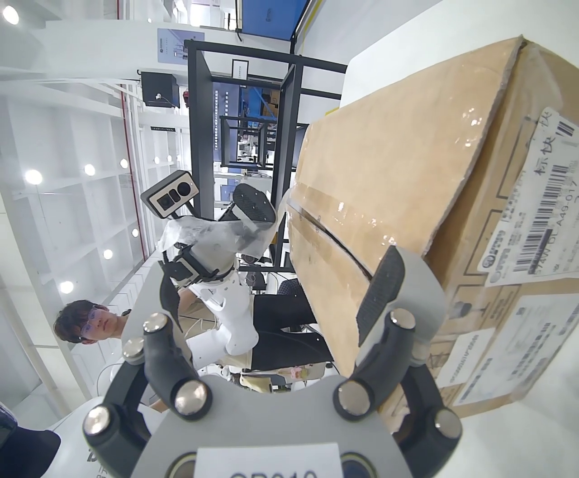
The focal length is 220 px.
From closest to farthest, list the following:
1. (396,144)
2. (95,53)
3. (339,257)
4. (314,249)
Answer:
(396,144) → (339,257) → (314,249) → (95,53)

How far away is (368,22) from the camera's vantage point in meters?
1.559

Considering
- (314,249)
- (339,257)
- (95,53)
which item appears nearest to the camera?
(339,257)

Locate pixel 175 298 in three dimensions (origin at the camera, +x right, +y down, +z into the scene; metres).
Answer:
(-0.048, 0.026, 0.097)

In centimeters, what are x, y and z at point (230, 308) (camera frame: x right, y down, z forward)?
(-10.9, 14.1, 45.2)

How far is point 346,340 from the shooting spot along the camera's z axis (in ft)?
0.542

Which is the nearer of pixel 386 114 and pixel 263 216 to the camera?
pixel 386 114

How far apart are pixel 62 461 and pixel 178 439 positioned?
0.470m

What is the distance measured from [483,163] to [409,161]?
30 mm

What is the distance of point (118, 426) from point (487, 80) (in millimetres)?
165

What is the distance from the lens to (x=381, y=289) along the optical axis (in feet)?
0.282

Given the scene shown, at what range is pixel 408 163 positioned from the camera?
0.350 ft

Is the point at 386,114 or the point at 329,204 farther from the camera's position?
the point at 329,204

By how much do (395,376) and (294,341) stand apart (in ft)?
2.923

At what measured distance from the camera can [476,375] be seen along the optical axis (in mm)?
144

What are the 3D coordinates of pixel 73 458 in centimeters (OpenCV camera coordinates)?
(-32.1, 33.2, 29.3)

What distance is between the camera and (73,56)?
2882 mm

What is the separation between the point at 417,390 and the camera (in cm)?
7.2

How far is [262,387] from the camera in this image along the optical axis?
121.9 centimetres

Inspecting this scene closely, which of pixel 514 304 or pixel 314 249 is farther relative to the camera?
pixel 314 249

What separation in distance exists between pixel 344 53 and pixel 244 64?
7.000 feet

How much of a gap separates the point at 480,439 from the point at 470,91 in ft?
1.095

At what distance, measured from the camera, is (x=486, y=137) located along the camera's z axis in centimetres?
7.8
